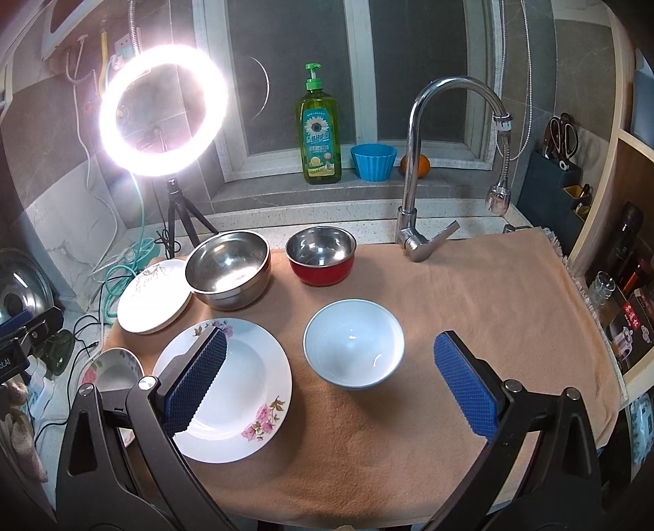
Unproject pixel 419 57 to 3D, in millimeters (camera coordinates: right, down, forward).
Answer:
(230, -509, 453)

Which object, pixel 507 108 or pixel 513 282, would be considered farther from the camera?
pixel 507 108

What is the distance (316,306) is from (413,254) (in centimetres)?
18.2

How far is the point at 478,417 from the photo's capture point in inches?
2.51

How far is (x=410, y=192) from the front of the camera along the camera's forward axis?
1.303 feet

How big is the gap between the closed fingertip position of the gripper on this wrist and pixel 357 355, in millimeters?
179

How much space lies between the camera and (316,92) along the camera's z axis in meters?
0.447

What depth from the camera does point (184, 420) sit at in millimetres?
65

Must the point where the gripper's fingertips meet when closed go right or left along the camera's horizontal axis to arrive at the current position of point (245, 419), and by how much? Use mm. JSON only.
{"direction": "left", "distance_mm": 95}

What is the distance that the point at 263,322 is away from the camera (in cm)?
35.0

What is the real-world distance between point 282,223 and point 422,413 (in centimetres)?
50.0

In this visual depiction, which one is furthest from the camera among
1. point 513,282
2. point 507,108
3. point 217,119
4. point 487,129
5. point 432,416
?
point 487,129

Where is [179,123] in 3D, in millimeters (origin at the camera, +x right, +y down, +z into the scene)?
(-332, -303, 432)

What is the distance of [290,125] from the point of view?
585 millimetres

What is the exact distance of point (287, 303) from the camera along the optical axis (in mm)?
375

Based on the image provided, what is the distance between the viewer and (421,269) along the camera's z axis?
401 mm

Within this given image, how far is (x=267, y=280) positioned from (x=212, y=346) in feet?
0.924

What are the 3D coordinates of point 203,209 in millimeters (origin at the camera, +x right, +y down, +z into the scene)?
(-322, -127, 586)

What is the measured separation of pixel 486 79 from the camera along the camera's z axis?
0.469 meters

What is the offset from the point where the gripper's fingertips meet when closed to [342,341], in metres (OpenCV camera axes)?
(0.016, 0.063, 0.163)

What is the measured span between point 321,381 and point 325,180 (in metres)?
0.436

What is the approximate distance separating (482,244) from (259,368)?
44.7cm

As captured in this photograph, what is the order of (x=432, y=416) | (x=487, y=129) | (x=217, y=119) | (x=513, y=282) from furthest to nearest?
(x=487, y=129), (x=217, y=119), (x=513, y=282), (x=432, y=416)

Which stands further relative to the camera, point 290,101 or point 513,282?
point 290,101

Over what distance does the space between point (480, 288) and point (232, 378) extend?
0.393 m

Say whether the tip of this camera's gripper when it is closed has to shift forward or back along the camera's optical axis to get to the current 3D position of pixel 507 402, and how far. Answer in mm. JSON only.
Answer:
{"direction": "back", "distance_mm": 72}
